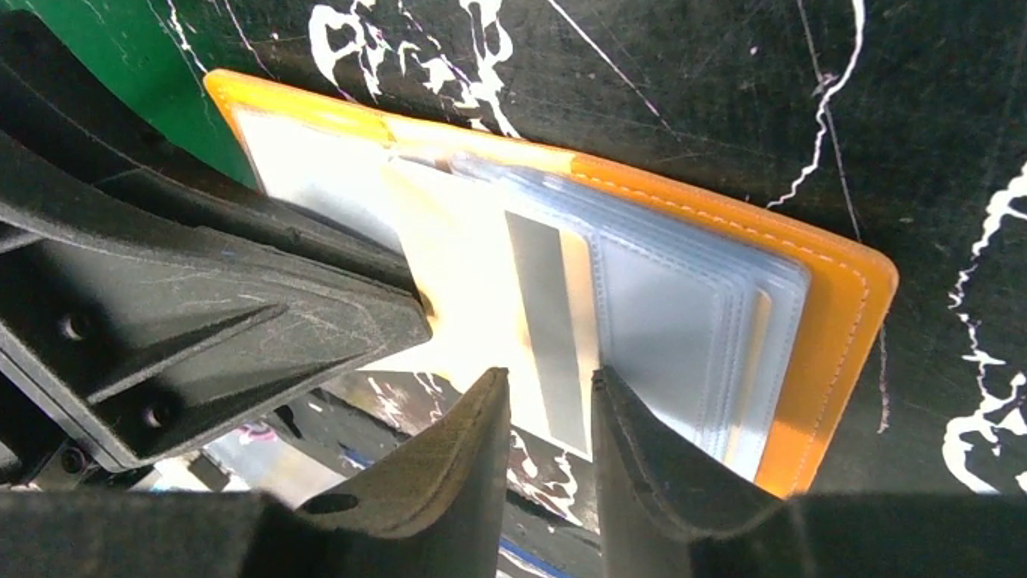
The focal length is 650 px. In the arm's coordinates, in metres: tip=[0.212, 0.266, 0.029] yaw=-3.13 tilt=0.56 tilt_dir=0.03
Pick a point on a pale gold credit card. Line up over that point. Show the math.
Pale gold credit card: pixel (478, 274)
Going straight down, the gripper lands at: (562, 357)
Offset right in the picture ≈ -0.022 m
Offset up in the picture ≈ 0.016 m
Picture right, in the arm's axes = (cos(yaw), sin(yaw)) = (cos(-3.13), sin(-3.13)) = (-1.000, -0.012)
Picture up, in the arm's axes = (-sin(yaw), cos(yaw)) = (0.012, -1.000)
Move = offset right × picture right + offset up × picture up = -0.022 × (-1.000, -0.012) + 0.016 × (0.012, -1.000) = (0.022, -0.016) m
New position = tip + move = (0.212, 0.266) + (0.022, -0.016) = (0.234, 0.250) m
Length of the move = √(0.022² + (-0.016)²) = 0.027 m
Already lined up (within 0.02 m)? 0.027 ≥ 0.02, so no
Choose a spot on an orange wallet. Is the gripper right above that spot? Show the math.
Orange wallet: pixel (836, 319)
Going straight down, the gripper lands at: (562, 357)
Offset right in the picture ≈ 0.049 m
Offset up in the picture ≈ 0.043 m
Picture right, in the arm's axes = (cos(yaw), sin(yaw)) = (cos(-3.13), sin(-3.13)) = (-1.000, -0.012)
Picture up, in the arm's axes = (-sin(yaw), cos(yaw)) = (0.012, -1.000)
Move = offset right × picture right + offset up × picture up = 0.049 × (-1.000, -0.012) + 0.043 × (0.012, -1.000) = (-0.048, -0.044) m
New position = tip + move = (0.212, 0.266) + (-0.048, -0.044) = (0.164, 0.222) m
Length of the move = √((-0.048)² + (-0.044)²) = 0.065 m
Lined up (within 0.02 m)? 0.065 ≥ 0.02, so no
